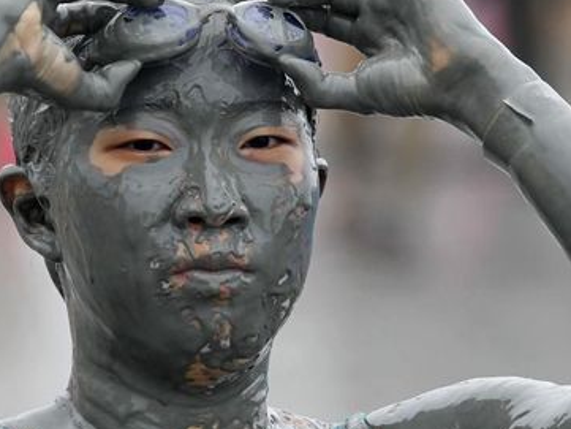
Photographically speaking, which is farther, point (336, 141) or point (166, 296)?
point (336, 141)

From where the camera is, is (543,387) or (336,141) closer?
(543,387)

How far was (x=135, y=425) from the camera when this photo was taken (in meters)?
3.55

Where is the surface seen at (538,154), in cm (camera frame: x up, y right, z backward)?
(8, 32, -343)

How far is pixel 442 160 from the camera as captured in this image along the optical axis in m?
15.3

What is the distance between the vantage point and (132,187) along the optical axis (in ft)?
11.2

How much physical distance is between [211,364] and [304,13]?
493 millimetres

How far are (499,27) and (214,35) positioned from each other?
11.3 m

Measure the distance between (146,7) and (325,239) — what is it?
9.32 metres

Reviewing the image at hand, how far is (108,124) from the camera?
3.46 metres

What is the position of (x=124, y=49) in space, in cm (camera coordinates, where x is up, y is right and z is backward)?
(21, -21, -344)

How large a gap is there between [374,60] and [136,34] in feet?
1.06

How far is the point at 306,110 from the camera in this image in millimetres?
3577

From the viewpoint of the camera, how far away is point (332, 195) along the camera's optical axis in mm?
13726

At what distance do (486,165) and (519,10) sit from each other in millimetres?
942

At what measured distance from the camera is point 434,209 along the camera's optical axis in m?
13.9

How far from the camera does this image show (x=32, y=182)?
3.64 meters

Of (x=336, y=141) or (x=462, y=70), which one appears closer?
(x=462, y=70)

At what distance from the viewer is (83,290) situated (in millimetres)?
3518

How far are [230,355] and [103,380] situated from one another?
22 centimetres

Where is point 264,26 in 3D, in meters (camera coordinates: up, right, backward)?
(0.24, -0.03, -3.46)
